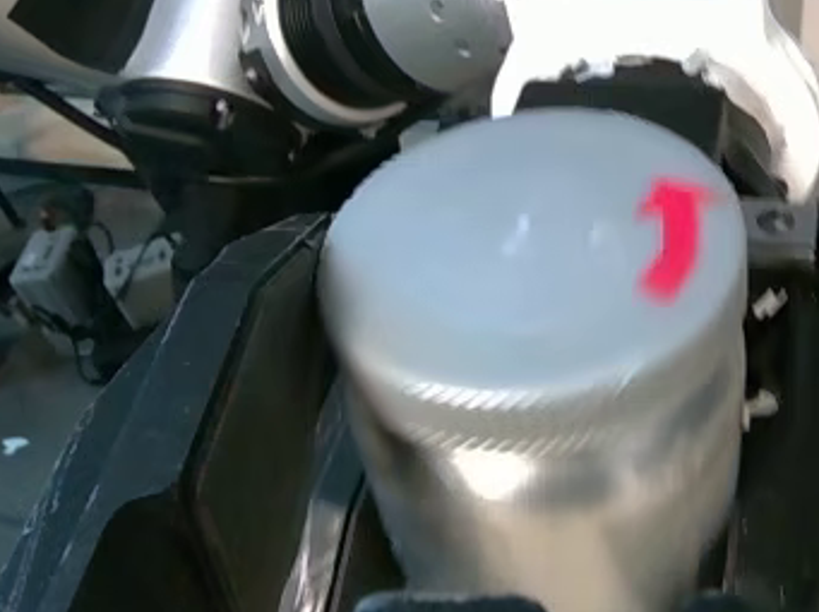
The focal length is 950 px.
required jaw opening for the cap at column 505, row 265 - 5.1 cm.
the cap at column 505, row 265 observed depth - 11.2 cm.
